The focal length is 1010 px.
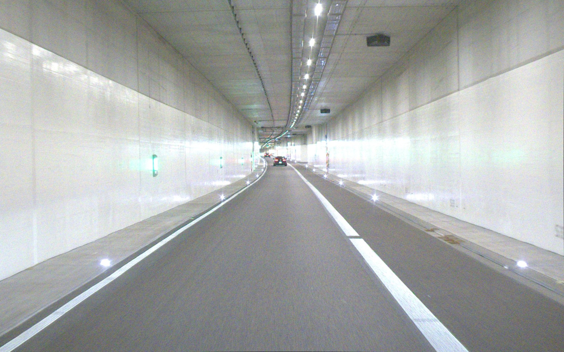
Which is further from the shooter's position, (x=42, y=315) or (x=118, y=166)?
(x=118, y=166)

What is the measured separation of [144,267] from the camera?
14.0m

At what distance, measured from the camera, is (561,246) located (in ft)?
50.4

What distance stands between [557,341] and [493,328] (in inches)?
30.1

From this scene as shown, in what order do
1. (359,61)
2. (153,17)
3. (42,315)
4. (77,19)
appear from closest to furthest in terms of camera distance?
(42,315)
(77,19)
(153,17)
(359,61)

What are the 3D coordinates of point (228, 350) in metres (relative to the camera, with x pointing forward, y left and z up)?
(8.03, 0.41, -1.41)

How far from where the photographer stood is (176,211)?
27719 mm

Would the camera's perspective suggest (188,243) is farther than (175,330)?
Yes

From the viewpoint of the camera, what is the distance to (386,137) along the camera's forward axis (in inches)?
1804

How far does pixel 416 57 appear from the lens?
33.6 metres

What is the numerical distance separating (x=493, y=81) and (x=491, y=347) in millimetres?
12708

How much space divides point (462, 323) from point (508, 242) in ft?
29.2

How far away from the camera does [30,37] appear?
1319 cm

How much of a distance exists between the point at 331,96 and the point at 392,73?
16.0 meters

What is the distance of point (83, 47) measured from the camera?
1647cm

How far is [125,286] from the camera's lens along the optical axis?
12.0 m

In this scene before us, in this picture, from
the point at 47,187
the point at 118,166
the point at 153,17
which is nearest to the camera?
the point at 47,187

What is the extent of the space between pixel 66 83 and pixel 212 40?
14012 mm

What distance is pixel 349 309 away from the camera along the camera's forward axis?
1033 cm

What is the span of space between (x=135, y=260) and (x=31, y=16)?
3858 millimetres

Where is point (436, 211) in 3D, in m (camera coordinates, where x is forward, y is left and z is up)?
(27.93, -4.34, -1.08)

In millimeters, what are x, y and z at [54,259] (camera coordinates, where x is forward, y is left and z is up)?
(14292, 3206, -1228)

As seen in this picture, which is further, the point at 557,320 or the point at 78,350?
the point at 557,320
